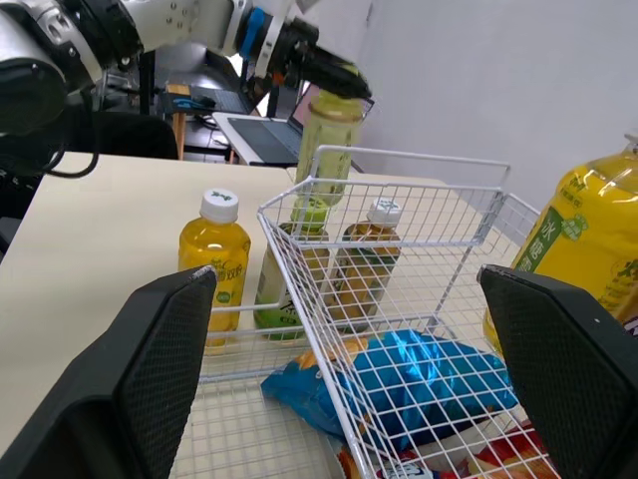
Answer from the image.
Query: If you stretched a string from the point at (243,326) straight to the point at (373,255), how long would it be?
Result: around 14.7 centimeters
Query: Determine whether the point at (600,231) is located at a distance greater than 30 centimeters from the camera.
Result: no
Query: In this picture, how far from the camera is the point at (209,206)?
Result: around 30.0 centimeters
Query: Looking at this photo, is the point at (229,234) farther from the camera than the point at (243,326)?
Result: no
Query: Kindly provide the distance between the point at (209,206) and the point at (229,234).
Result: around 3.0 centimeters
